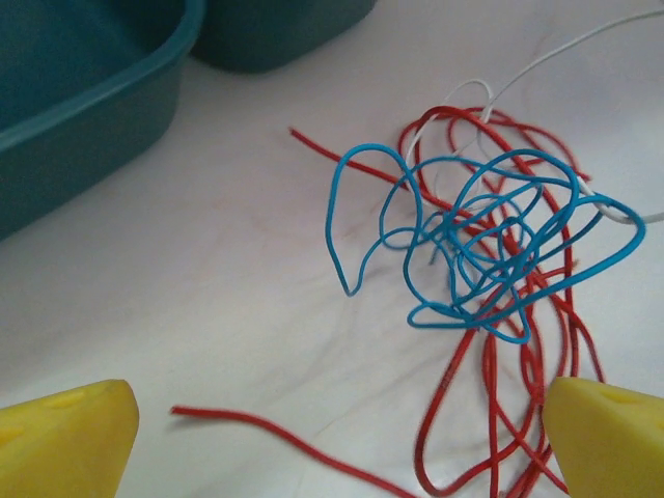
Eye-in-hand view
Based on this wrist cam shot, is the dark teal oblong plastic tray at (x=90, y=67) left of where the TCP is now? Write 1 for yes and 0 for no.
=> 1
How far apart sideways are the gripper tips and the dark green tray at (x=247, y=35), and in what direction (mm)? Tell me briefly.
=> For the dark green tray at (x=247, y=35): 41 millimeters left.
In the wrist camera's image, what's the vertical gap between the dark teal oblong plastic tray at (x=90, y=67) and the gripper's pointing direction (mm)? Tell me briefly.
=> Moving 66 millimeters up aligns it.
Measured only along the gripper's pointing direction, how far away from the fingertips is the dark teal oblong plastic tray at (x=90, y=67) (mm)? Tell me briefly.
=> Around 129 millimeters forward.
